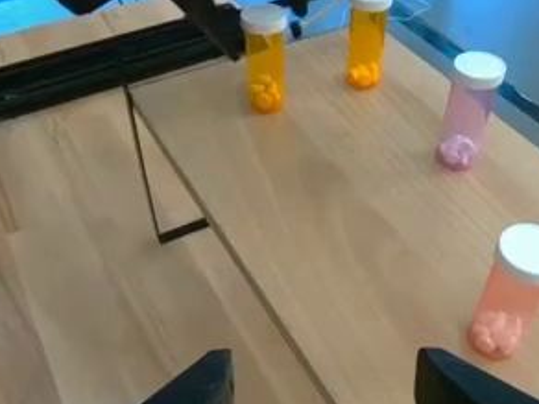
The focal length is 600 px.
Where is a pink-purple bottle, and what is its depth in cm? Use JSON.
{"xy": [469, 107], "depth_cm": 31.9}
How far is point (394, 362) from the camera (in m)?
0.263
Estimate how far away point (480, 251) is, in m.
0.306
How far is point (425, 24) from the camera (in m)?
2.424
